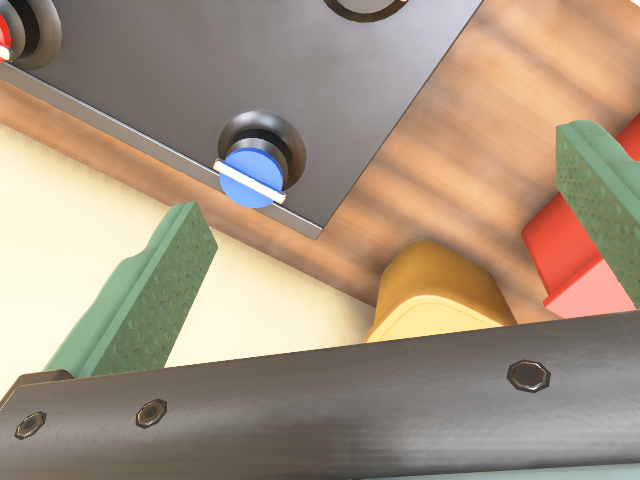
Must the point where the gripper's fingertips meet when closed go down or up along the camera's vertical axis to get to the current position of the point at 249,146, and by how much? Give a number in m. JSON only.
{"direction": "up", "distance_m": 0.047}

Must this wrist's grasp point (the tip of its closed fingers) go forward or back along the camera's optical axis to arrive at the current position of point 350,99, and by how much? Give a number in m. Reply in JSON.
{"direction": "forward", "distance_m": 0.165}

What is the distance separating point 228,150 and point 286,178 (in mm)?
43

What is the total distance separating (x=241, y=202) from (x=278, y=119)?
63 millimetres

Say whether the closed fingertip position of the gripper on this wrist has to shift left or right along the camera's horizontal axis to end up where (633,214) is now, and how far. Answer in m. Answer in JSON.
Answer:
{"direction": "right", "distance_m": 0.047}

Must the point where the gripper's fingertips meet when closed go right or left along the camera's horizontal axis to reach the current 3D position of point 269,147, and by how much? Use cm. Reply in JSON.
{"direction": "left", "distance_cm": 4.8}

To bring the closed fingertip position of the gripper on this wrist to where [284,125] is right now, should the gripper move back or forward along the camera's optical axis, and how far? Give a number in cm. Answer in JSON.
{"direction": "forward", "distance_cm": 17.7}

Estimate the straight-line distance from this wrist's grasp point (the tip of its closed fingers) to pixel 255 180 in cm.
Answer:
16.8

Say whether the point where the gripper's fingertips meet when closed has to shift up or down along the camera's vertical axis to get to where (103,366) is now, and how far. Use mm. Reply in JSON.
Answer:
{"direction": "down", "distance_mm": 42}

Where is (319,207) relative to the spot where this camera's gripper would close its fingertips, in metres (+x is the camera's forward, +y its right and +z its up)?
(0.214, -0.015, 0.010)

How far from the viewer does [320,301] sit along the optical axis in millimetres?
437

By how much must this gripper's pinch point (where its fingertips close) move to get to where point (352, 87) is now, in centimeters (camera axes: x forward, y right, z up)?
(16.0, 0.6, 8.5)

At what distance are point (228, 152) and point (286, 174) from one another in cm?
4.1

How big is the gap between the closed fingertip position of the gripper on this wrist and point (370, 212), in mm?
261

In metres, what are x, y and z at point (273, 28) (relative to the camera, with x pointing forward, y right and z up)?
(0.295, -0.029, 0.131)

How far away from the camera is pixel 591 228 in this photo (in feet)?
0.39

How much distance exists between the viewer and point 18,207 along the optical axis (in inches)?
13.42

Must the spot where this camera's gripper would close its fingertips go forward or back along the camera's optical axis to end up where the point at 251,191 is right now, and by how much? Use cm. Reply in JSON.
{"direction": "forward", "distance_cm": 16.4}

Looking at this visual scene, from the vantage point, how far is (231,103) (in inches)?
12.77

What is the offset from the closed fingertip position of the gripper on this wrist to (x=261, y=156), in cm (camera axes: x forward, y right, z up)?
(15.0, -5.2, 3.8)
